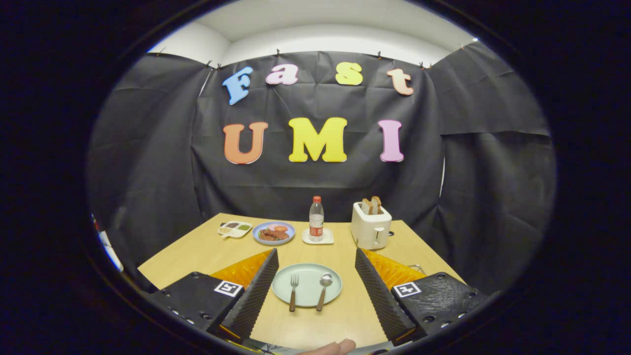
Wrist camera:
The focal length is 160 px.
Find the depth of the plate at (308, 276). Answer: 0.418 meters.
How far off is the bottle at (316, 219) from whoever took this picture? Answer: 0.634 meters.
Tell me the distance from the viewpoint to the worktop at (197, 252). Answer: 0.433 meters.
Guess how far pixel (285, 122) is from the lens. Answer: 0.899 meters.
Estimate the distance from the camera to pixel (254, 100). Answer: 0.873 meters.
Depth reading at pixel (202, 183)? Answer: 0.936 meters.
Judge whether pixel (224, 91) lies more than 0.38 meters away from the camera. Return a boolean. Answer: True
